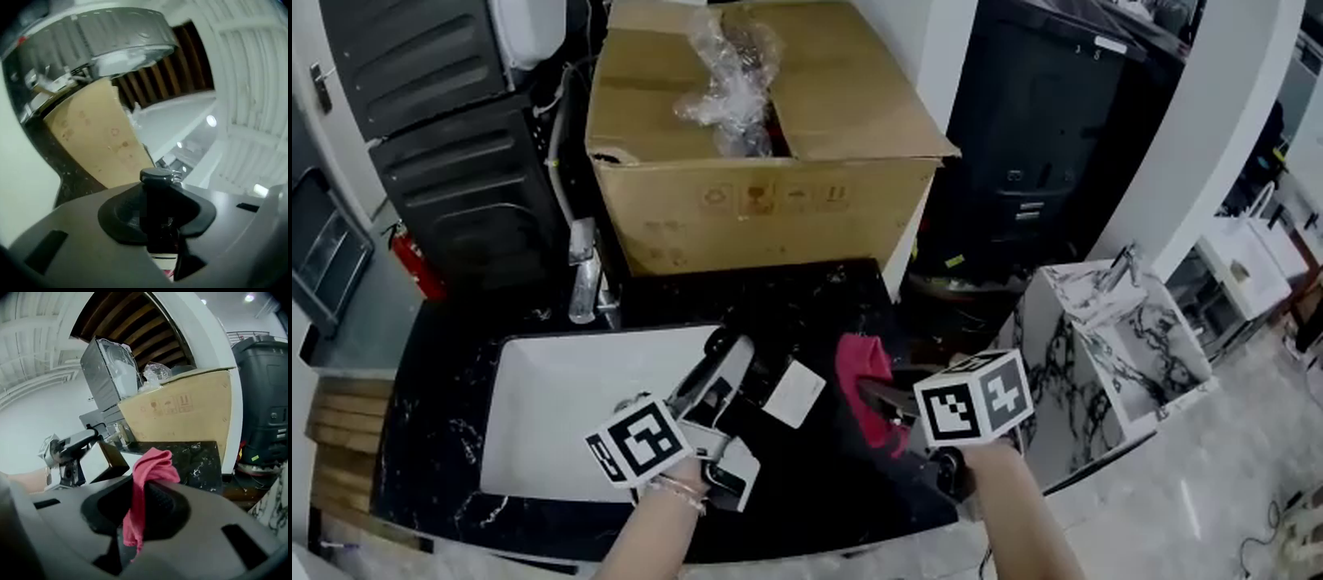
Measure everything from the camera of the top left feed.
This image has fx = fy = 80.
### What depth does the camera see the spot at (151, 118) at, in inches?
Somewhere near 56.9 inches.

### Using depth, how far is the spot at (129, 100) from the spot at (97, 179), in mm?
About 2008 millimetres.

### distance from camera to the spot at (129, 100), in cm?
About 193.5 centimetres.

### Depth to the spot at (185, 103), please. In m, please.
1.399 metres from the camera.

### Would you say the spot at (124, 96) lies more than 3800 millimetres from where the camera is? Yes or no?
No

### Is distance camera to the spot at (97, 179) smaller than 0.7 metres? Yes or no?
Yes

